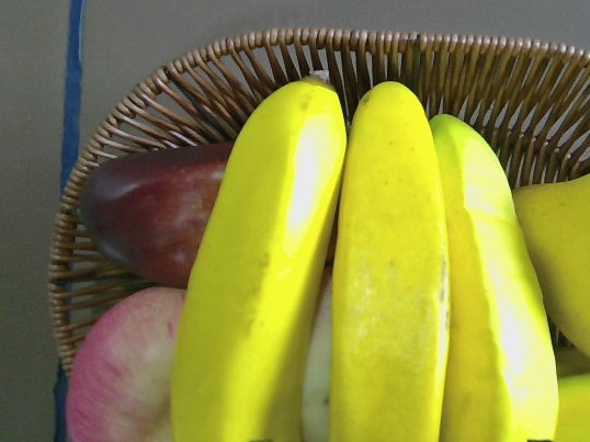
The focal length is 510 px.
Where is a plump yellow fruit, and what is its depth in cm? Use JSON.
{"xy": [389, 270], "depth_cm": 15.5}
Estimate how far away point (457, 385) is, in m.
0.166
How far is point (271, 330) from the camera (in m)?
0.156
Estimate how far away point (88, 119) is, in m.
0.274
